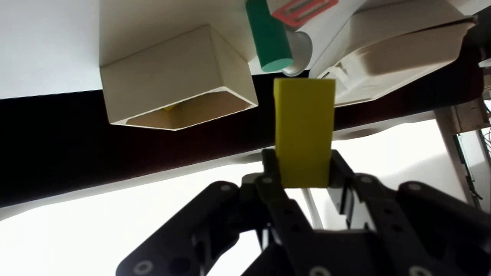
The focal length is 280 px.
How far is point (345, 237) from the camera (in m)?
0.09
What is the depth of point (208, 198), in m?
0.11
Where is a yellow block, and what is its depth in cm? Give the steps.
Pixel: (305, 132)
Opposite edges: (304, 78), (304, 188)
Size in the image = 188 − 78 = 110 px
Physical size ≈ 6.0 cm
Distance = focal length × physical size / size in the image = 280 × 6.0 / 110 = 15.3 cm
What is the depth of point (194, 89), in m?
0.27
